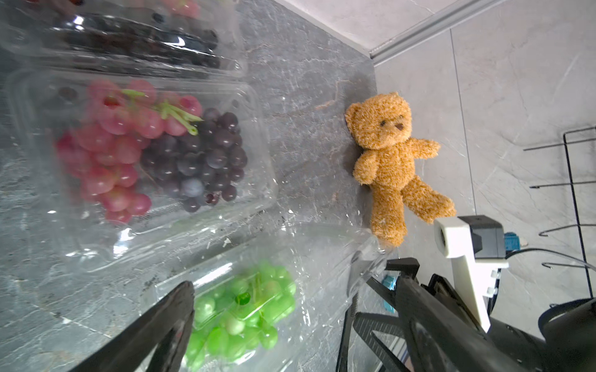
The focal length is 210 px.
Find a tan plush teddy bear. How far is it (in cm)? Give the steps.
Position in the image: (379, 119)
Edges: (374, 96), (415, 213)
Apparent size = √((415 - 374)² + (213 - 96)²) = 124 px
Actual size ≈ 26.2 cm
Depth = focal length × actual size / apparent size = 210 × 26.2 / 124 = 44.4 cm
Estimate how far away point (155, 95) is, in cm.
15.6
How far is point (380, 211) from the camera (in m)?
0.445
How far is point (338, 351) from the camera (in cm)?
38.5
